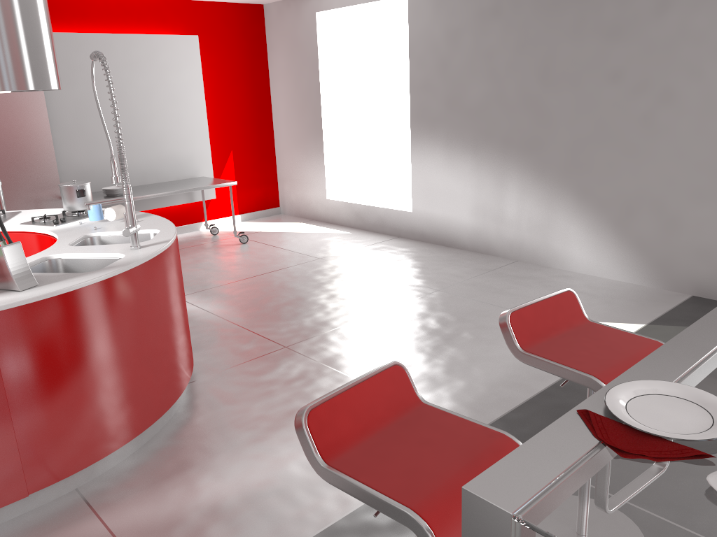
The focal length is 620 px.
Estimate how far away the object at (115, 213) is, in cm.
364.5
